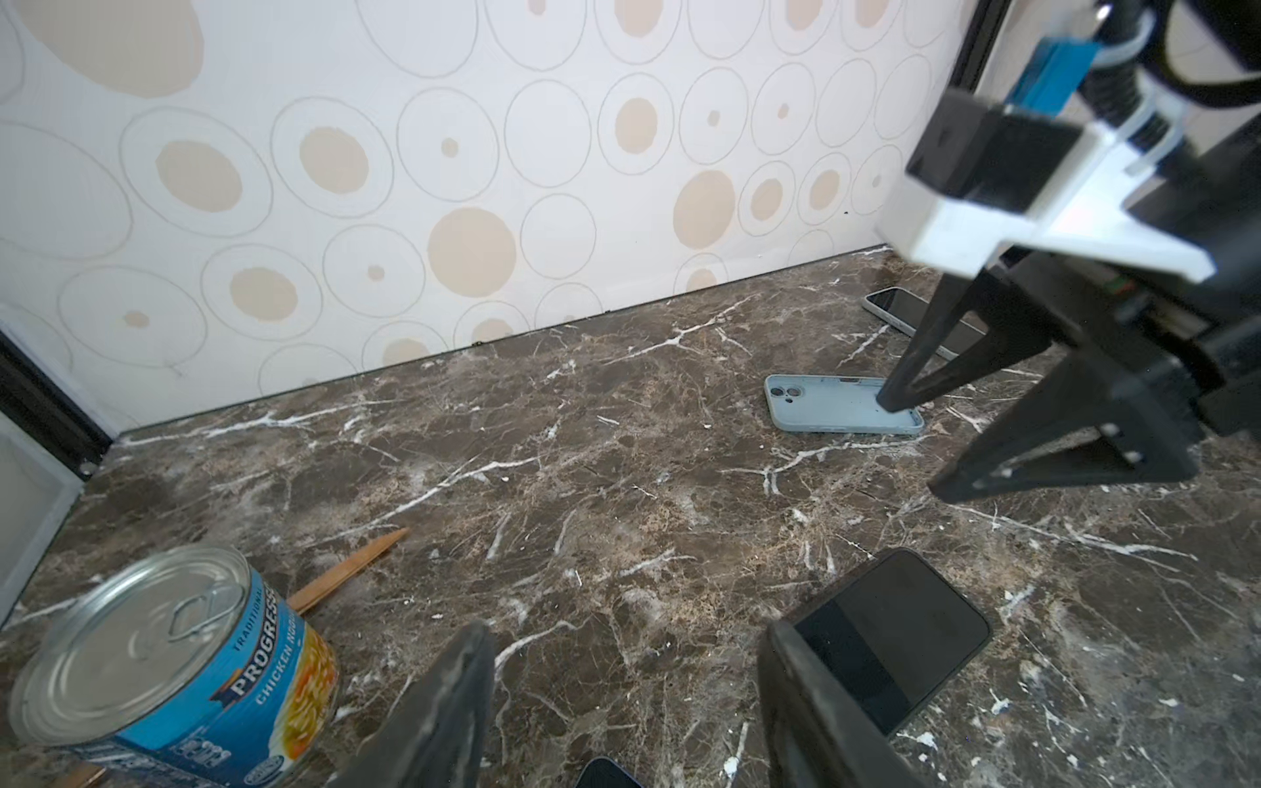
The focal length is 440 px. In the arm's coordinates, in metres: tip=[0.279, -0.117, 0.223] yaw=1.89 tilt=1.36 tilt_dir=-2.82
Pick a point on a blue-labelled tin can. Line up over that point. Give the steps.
Blue-labelled tin can: pixel (181, 679)
Where the gripper would land: below the picture
Error right in the picture ~ -0.193 m
Error up in the picture ~ 0.037 m
Picture right, in the arm's axes = (cos(yaw), sin(yaw)) = (cos(1.89), sin(1.89)) = (-0.314, 0.949)
Picture up, in the arm's axes = (-sin(yaw), cos(yaw)) = (-0.949, -0.314)
Move = error right * picture right + error up * picture up = -0.193 * (-0.314, 0.949) + 0.037 * (-0.949, -0.314) = (0.025, -0.195) m
New position = tip + move = (0.279, -0.117) + (0.025, -0.195) = (0.304, -0.312) m
Distance to move = sqrt(0.025**2 + (-0.195)**2) = 0.197 m
Lined up before the move (within 0.02 m)? 0.197 >= 0.02, so no
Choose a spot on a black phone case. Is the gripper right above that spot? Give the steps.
Black phone case: pixel (856, 572)
Where the gripper would land: below the picture
Error right in the picture ~ 0.180 m
Error up in the picture ~ 0.143 m
Picture right, in the arm's axes = (cos(yaw), sin(yaw)) = (cos(1.89), sin(1.89)) = (-0.314, 0.949)
Picture up, in the arm's axes = (-sin(yaw), cos(yaw)) = (-0.949, -0.314)
Move = error right * picture right + error up * picture up = 0.180 * (-0.314, 0.949) + 0.143 * (-0.949, -0.314) = (-0.192, 0.126) m
New position = tip + move = (0.279, -0.117) + (-0.192, 0.126) = (0.087, 0.009) m
Distance to move = sqrt((-0.192)**2 + 0.126**2) = 0.230 m
Lined up (within 0.02 m)? 0.230 >= 0.02, so no
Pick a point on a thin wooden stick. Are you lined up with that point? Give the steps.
Thin wooden stick: pixel (356, 565)
Where the gripper would land: below the picture
Error right in the picture ~ -0.211 m
Error up in the picture ~ 0.153 m
Picture right, in the arm's axes = (cos(yaw), sin(yaw)) = (cos(1.89), sin(1.89)) = (-0.314, 0.949)
Picture up, in the arm's axes = (-sin(yaw), cos(yaw)) = (-0.949, -0.314)
Move = error right * picture right + error up * picture up = -0.211 * (-0.314, 0.949) + 0.153 * (-0.949, -0.314) = (-0.079, -0.248) m
New position = tip + move = (0.279, -0.117) + (-0.079, -0.248) = (0.200, -0.365) m
Distance to move = sqrt((-0.079)**2 + (-0.248)**2) = 0.260 m
Lined up (within 0.02 m)? 0.260 >= 0.02, so no
